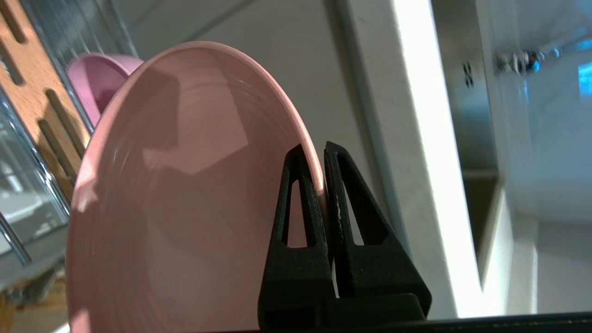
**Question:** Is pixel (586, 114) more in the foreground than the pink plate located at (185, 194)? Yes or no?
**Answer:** no

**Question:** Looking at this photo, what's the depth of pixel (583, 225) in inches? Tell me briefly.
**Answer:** Approximately 28.5 inches.

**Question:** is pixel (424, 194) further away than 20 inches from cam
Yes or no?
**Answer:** no

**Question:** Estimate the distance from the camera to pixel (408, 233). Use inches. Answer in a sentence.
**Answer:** I'd estimate 13.2 inches.

